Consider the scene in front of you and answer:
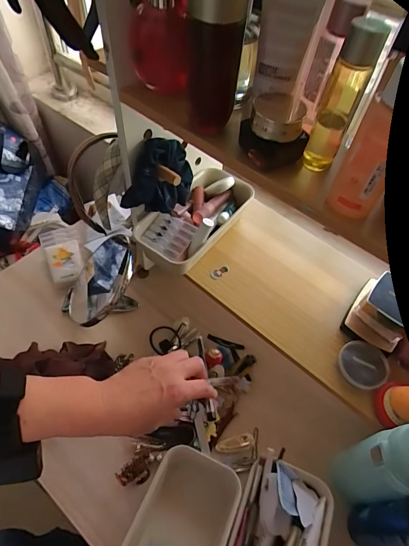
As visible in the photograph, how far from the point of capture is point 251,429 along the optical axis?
0.486 m

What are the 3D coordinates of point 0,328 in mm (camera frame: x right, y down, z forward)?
(-330, 90, 557)

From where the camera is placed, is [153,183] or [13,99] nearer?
[153,183]

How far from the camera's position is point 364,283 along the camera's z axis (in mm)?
523

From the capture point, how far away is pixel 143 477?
1.426ft

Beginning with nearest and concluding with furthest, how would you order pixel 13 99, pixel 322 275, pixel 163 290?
pixel 322 275, pixel 163 290, pixel 13 99

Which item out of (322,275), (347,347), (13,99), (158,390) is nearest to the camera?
(158,390)

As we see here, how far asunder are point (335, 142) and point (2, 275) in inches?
21.57

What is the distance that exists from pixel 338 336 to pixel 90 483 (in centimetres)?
37.8

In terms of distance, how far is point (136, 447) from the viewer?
454 mm

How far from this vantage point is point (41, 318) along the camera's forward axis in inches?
22.38

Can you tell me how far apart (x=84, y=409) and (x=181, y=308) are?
283 mm

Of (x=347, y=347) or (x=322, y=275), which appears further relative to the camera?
(x=322, y=275)

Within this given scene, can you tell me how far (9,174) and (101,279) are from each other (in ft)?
1.064

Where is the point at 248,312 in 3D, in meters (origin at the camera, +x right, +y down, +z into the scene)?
(0.063, 0.057, 0.491)

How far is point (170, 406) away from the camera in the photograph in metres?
0.362

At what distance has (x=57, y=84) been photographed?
974 millimetres

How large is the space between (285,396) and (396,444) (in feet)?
0.694

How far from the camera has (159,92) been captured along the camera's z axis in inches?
14.30

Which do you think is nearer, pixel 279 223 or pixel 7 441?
pixel 7 441

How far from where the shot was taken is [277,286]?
0.522 m

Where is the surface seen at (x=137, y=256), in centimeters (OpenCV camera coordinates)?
(-11.8, -2.9, 60.2)

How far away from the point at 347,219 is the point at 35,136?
0.895 metres
